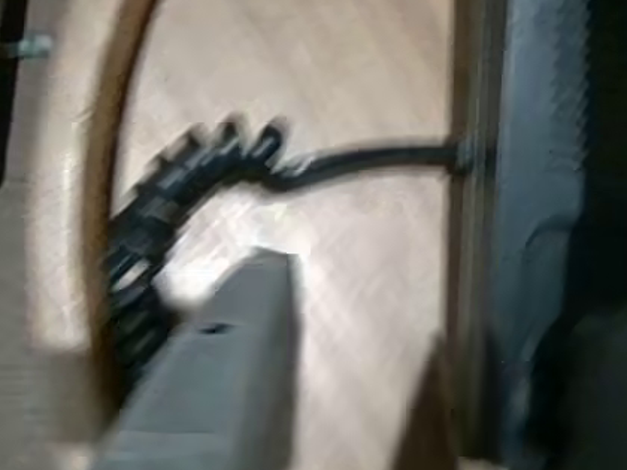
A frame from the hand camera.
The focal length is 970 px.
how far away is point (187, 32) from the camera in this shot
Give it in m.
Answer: approx. 0.269 m
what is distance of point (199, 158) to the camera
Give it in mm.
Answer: approx. 256 mm
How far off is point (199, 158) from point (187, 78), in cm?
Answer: approx. 2.5 cm
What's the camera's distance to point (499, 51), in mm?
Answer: approx. 224 mm
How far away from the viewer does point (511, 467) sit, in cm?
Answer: approx. 22.4 cm
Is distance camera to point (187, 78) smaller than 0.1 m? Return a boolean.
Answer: false
